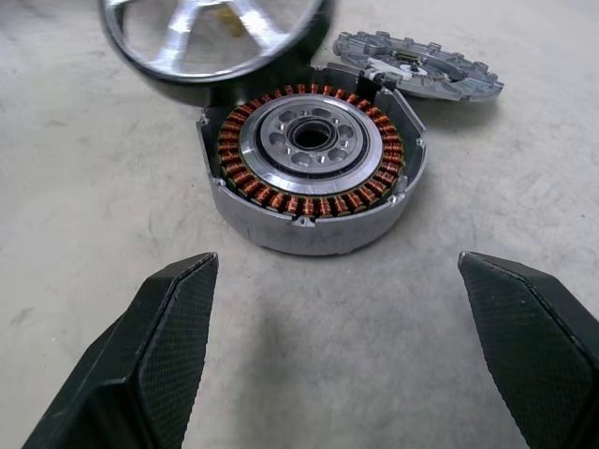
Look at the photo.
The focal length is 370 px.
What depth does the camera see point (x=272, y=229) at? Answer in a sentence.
The camera sees point (x=272, y=229) at a depth of 13 centimeters.
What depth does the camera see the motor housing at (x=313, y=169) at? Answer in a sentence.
The camera sees the motor housing at (x=313, y=169) at a depth of 14 centimeters.
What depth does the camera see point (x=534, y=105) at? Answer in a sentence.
The camera sees point (x=534, y=105) at a depth of 20 centimeters.
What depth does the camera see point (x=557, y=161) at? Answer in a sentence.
The camera sees point (x=557, y=161) at a depth of 18 centimeters.
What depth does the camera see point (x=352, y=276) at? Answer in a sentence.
The camera sees point (x=352, y=276) at a depth of 14 centimeters.
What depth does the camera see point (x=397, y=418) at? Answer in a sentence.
The camera sees point (x=397, y=418) at a depth of 11 centimeters.
